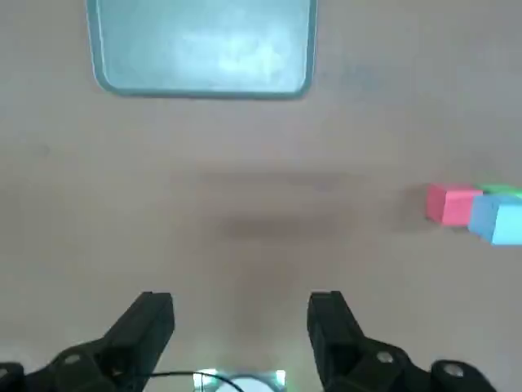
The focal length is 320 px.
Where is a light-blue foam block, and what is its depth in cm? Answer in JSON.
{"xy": [495, 220], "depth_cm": 46.2}
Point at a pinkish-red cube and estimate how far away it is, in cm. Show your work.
Pixel: (449, 200)
Edge pixels: (453, 225), (454, 185)
Apparent size = sqrt((454 - 453)**2 + (225 - 185)**2) = 40 px
Real size ~ 7.0 cm
Depth = focal length * real size / apparent size = 320 * 7.0 / 40 = 56.0 cm
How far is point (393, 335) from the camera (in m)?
0.648
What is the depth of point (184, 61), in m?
0.506
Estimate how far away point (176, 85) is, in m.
0.515
